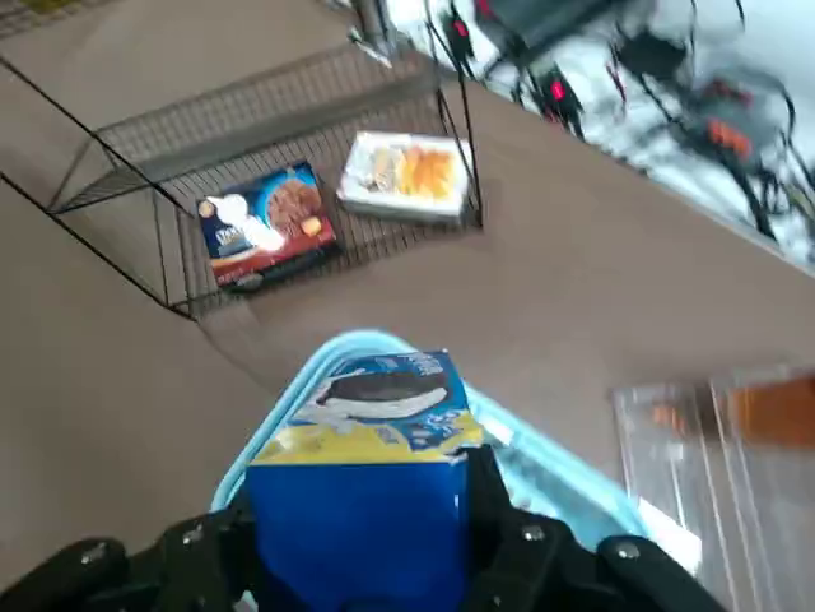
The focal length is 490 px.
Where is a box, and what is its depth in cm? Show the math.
Location: (268, 228)
Opposite edges: (207, 251), (323, 207)
Span in pixels = √((323 − 207)² + (251 − 207)²) = 124 px
True span ≈ 15.3 cm
Depth = focal length × true span ÷ span in pixels = 490 × 15.3 ÷ 124 = 60.5 cm
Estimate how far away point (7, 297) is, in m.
0.702
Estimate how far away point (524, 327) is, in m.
0.588
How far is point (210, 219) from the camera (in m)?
0.619
